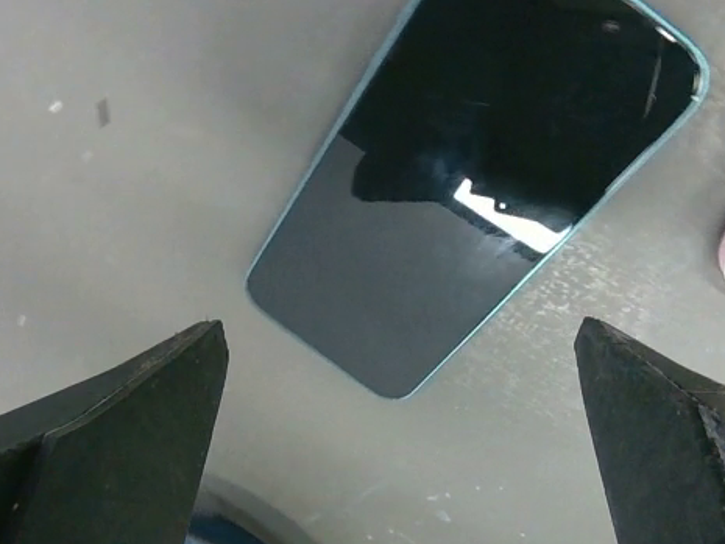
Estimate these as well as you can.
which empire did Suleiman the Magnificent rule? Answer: He ruled the Ottoman Empire.
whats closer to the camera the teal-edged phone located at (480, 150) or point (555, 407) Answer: teal-edged phone located at (480, 150)
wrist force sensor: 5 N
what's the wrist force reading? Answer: 5 N
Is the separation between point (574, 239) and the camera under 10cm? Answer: nope
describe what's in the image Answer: A phone with a shiny dark screen and a light blue edge lies on a scuffed grey surface between two dark gripper fingers, with a bit of something pink at the right edge and a dark blue, rounded thing at the bottom.
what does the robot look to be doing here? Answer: It looks like the gripper is lining up to pick up the phone.
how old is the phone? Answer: Can't tell from a photo.
